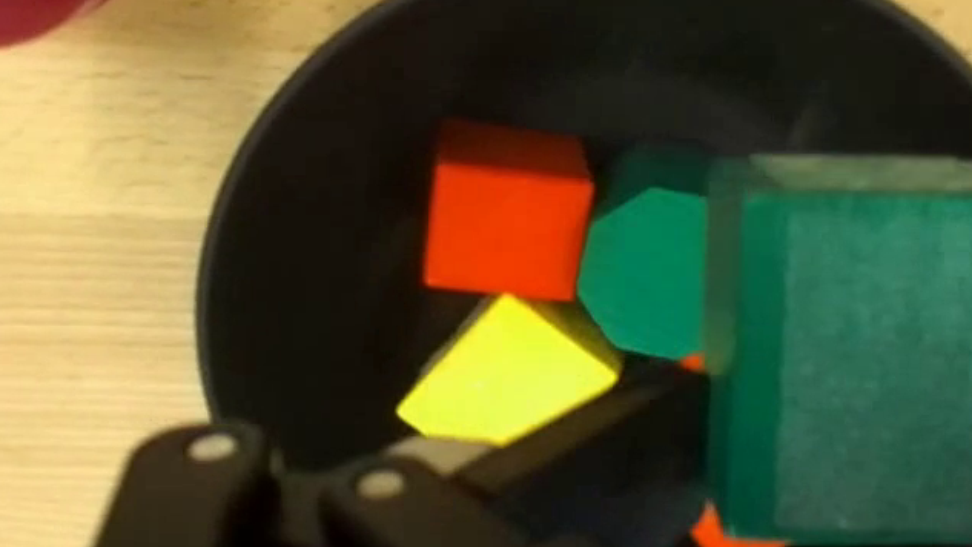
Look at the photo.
real distance the yellow block seen at column 525, row 364 to the green block seen at column 894, row 261 - 13.4 cm
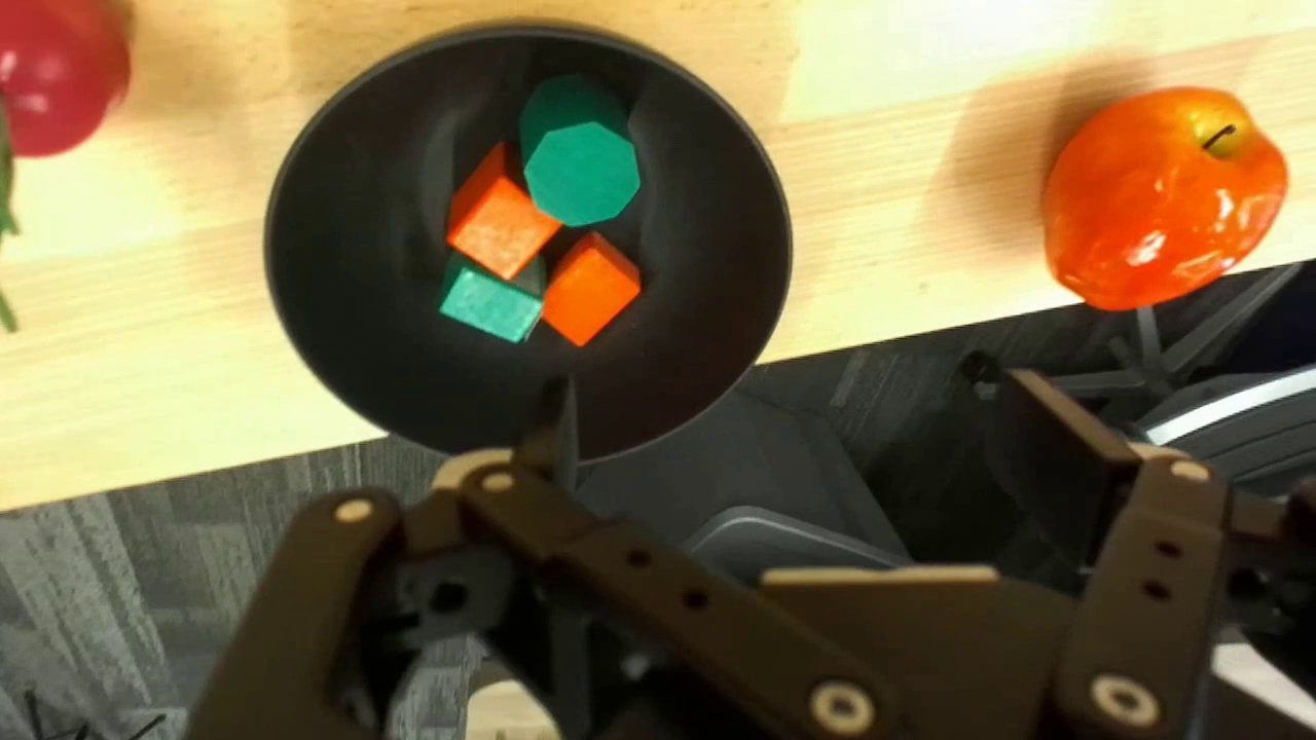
real distance the eight-sided green block seen at column 578, row 152 to the black bowl seen at column 427, row 376 - 11.1 cm
